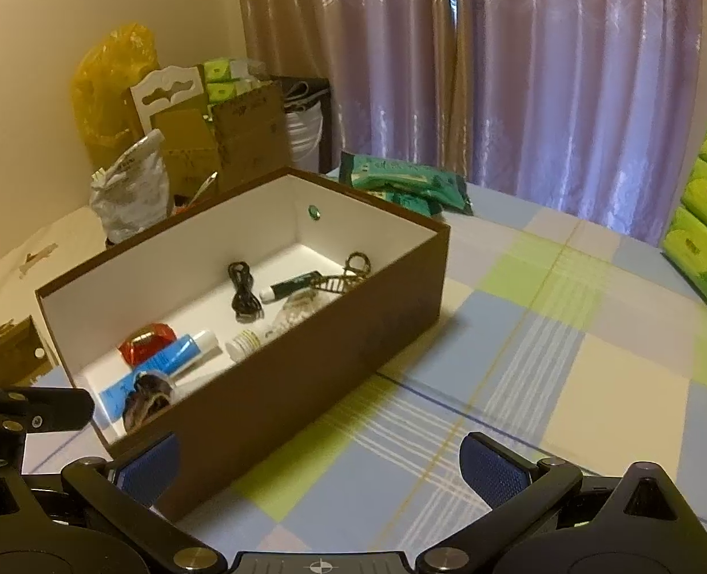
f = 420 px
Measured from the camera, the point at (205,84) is 144 centimetres away.
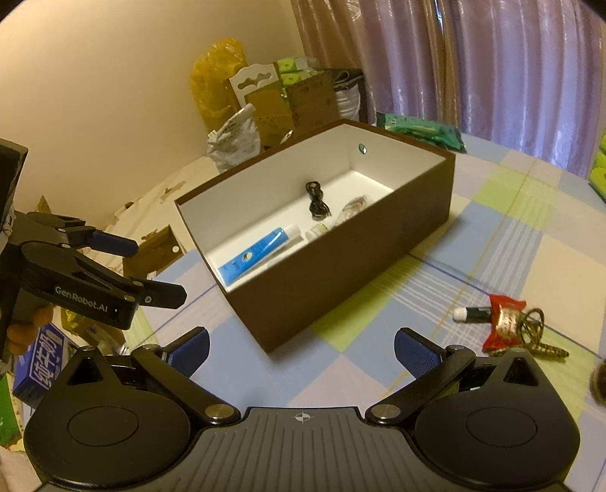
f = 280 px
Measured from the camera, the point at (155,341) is 36 centimetres away.
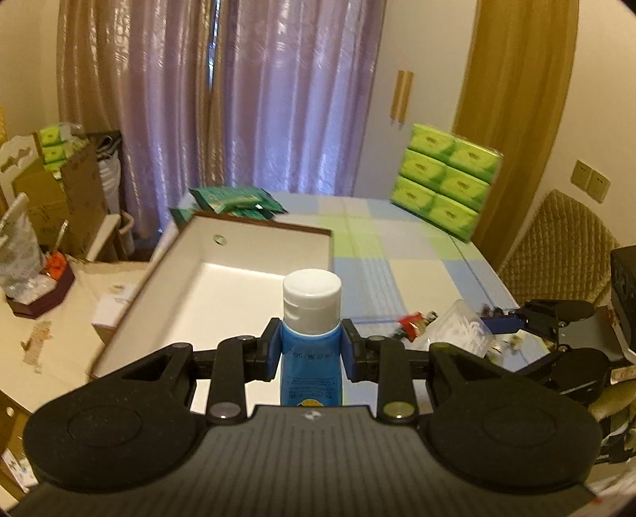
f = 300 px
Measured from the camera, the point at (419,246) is 71 centimetres away.
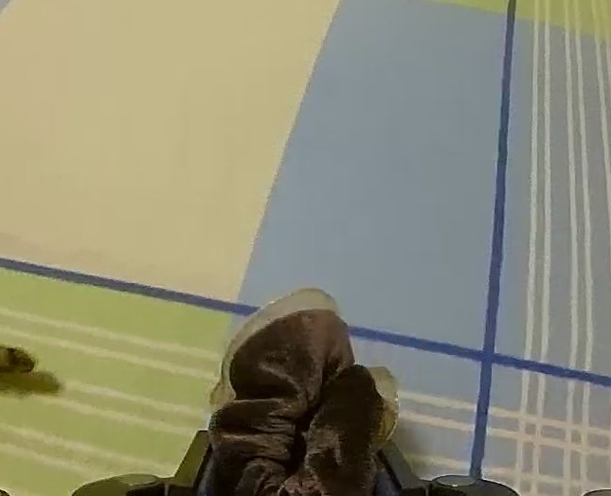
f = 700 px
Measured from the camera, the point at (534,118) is 26 centimetres away.
